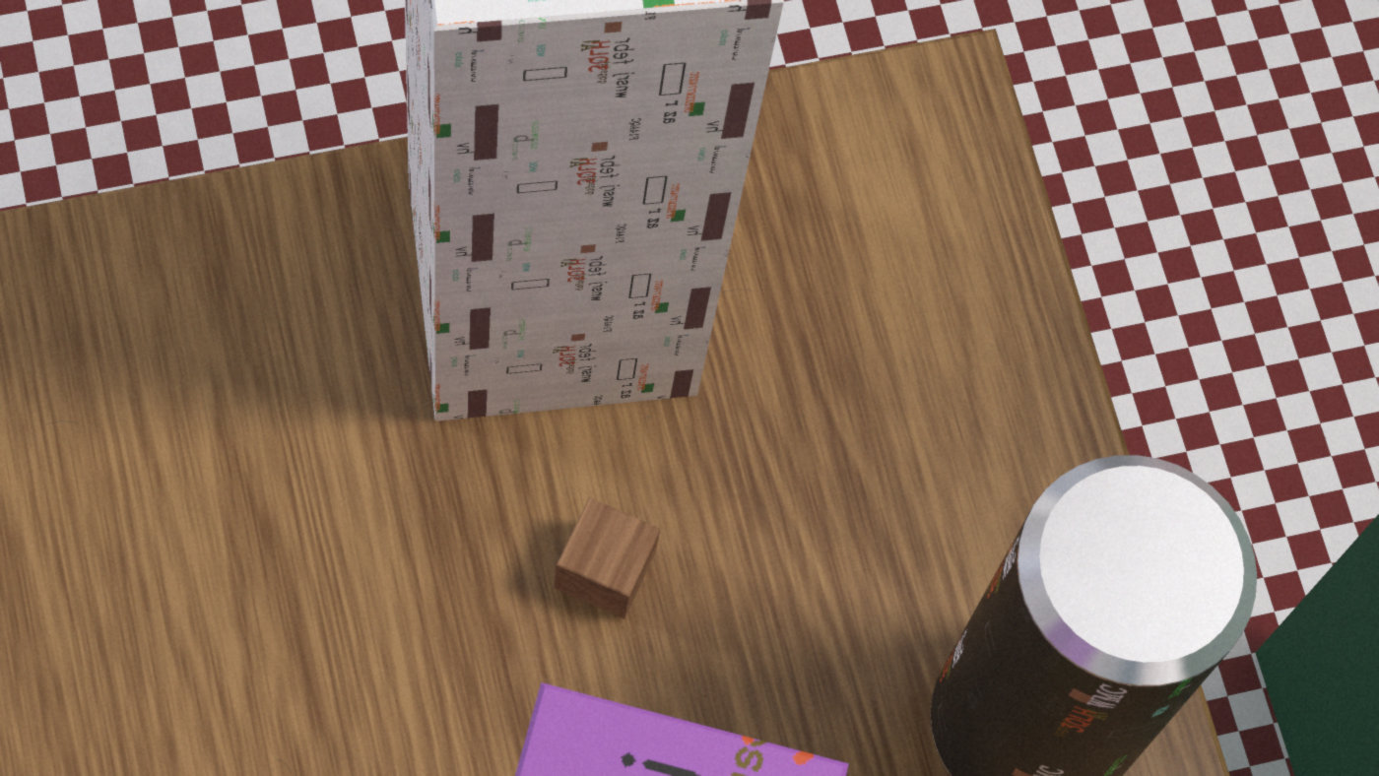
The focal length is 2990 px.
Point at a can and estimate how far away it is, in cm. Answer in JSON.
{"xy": [1095, 623], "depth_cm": 64.5}
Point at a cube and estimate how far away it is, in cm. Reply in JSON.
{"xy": [606, 557], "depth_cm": 76.2}
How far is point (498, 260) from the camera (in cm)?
70.0
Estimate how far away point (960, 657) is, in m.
0.725
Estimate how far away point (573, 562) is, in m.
0.761
